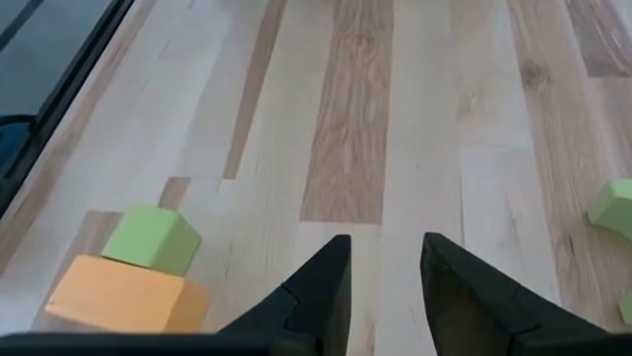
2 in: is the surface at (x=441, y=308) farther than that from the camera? Yes.
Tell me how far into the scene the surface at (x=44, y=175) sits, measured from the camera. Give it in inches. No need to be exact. It's 11 in away.
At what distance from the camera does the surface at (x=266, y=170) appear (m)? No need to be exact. The surface at (x=266, y=170) sits about 0.26 m away.
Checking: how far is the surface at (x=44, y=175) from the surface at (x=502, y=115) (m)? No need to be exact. Looks like 0.30 m.
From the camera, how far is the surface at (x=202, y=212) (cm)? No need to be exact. Close to 25 cm.
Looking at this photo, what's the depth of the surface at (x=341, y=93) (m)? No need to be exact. Roughly 0.28 m.
